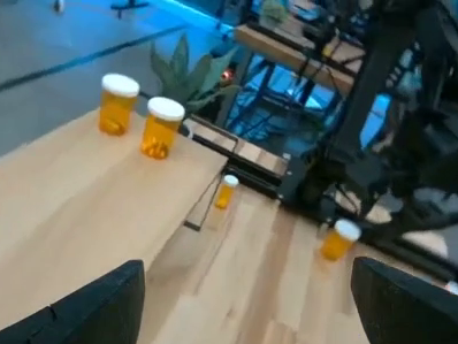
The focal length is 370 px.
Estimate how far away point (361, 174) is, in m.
0.530
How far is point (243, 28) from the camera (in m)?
1.975
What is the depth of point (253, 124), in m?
2.920
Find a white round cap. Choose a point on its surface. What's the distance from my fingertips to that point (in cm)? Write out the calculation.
Where the fingertips would meet: at (248, 275), depth ≈ 11.0 cm
White round cap: at (116, 84), depth ≈ 45.6 cm
Ahead = object depth - fingertip depth = 45.6 - 11.0 = 34.6 cm
Right of the fingertips ≈ -13.0 cm
Down from the fingertips ≈ -17.4 cm
Total distance = √(ahead² + right² + down²) = √(34.6² + (-13.0)² + (-17.4)²) = 40.9 cm
